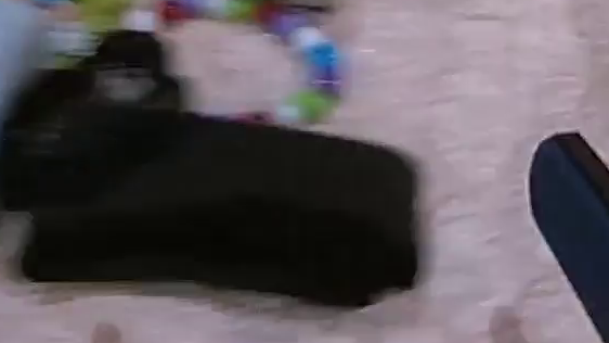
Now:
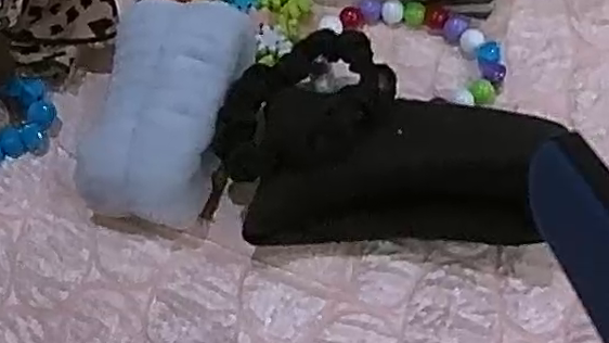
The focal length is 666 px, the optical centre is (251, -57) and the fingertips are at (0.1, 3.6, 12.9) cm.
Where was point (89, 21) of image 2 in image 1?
out of view
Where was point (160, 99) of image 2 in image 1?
out of view
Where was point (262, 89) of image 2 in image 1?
[48, 99]
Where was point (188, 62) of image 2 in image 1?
out of view
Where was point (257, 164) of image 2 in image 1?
[28, 190]
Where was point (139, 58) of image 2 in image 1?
out of view
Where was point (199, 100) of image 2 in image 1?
out of view
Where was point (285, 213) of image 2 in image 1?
[58, 247]
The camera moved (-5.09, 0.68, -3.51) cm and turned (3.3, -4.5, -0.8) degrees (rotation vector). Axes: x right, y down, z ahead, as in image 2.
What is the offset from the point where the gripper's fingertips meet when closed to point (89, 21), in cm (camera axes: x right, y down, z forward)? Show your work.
Same point in image 1: out of view, so can't triangulate
Estimated depth ≈ 25.4 cm
Right of the camera = (x − centre x) × depth ÷ focal length = (89 − 251) × 25.4 ÷ 666 = -6.2 cm
Down from the camera = (y − centre y) × depth ÷ focal length = (21 − (-57)) × 25.4 ÷ 666 = 3.0 cm
Offset = (right, down, depth) − fingertips = (-6.2, 3.0, 25.4) − (0.1, 3.6, 12.9) = (-6.3, -0.6, 12.5) cm
Would the fingertips close on that exact spot? no
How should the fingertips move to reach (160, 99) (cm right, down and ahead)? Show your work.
Same point in image 1: out of view, so can't triangulate
Estimated depth ≈ 21.2 cm
Right of the camera ≈ -3.0 cm
Down from the camera ≈ 5.1 cm
Offset = (right, down, depth) − fingertips = (-3.0, 5.1, 21.2) − (0.1, 3.6, 12.9) = (-3.1, 1.5, 8.3) cm
Would the fingertips close on that exact spot? no
